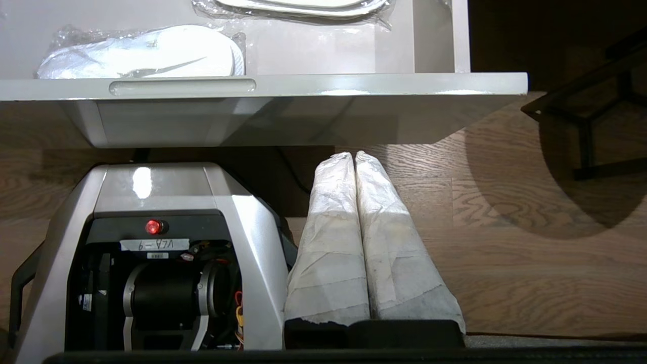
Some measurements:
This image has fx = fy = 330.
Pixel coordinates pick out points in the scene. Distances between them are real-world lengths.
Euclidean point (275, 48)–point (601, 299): 100.1cm
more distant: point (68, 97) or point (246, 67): Point (246, 67)
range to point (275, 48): 47.0cm
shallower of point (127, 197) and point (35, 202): Point (127, 197)
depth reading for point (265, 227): 59.6cm
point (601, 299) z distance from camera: 83.3cm
